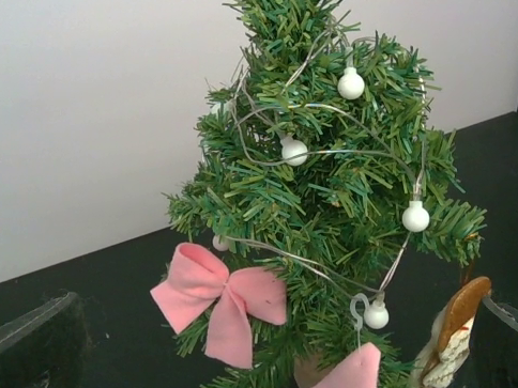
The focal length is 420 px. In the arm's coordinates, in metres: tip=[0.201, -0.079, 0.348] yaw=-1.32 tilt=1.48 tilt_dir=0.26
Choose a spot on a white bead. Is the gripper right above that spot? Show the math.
White bead: at (351, 84)
Where the gripper would land: below the picture
Error right in the picture ≈ 0.040 m
Error up in the picture ≈ 0.169 m
Picture right, in the arm's axes = (cos(yaw), sin(yaw)) = (cos(-1.32), sin(-1.32)) = (0.248, -0.969)
Picture up, in the arm's axes = (-sin(yaw), cos(yaw)) = (0.969, 0.248)
Move = error right × picture right + error up × picture up = 0.040 × (0.248, -0.969) + 0.169 × (0.969, 0.248) = (0.174, 0.003) m
Goal = tip + move = (0.201, -0.079) + (0.174, 0.003) = (0.375, -0.076) m
Length of the move = √(0.174² + 0.003²) = 0.174 m
Lined up (within 0.02 m)? 0.174 ≥ 0.02, so no
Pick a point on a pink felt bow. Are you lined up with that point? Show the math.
Pink felt bow: at (198, 279)
Where the gripper would land: below the picture
Error right in the picture ≈ -0.077 m
Error up in the picture ≈ 0.166 m
Picture right, in the arm's axes = (cos(yaw), sin(yaw)) = (cos(-1.32), sin(-1.32)) = (0.248, -0.969)
Picture up, in the arm's axes = (-sin(yaw), cos(yaw)) = (0.969, 0.248)
Move = error right × picture right + error up × picture up = -0.077 × (0.248, -0.969) + 0.166 × (0.969, 0.248) = (0.142, 0.116) m
Goal = tip + move = (0.201, -0.079) + (0.142, 0.116) = (0.343, 0.037) m
Length of the move = √(0.142² + 0.116²) = 0.183 m
Lined up (within 0.02 m)? 0.183 ≥ 0.02, so no
